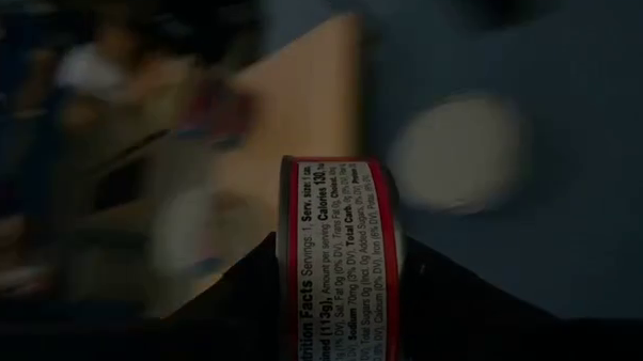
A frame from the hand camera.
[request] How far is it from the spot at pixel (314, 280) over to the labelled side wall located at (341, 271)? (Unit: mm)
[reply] 7 mm
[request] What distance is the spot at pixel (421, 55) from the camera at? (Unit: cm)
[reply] 31.7 cm
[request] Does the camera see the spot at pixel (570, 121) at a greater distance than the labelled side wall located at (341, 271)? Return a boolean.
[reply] True
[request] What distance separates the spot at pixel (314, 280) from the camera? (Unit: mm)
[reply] 80 mm
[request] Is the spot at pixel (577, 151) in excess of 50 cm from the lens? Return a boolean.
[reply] False
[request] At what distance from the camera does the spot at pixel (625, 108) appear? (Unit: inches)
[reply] 8.2 in
